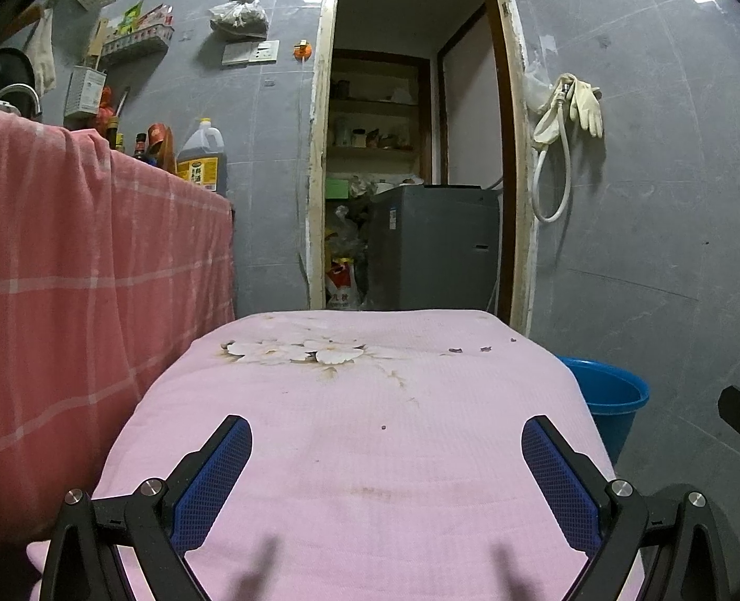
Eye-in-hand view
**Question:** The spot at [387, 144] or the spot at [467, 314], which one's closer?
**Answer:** The spot at [467, 314].

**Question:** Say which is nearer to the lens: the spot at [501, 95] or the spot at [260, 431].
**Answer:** The spot at [260, 431].

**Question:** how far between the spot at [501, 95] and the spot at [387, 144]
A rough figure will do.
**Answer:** ~1214 mm.

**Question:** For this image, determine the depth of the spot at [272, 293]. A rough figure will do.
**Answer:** ~876 mm.

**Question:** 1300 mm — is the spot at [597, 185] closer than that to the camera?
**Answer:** Yep.

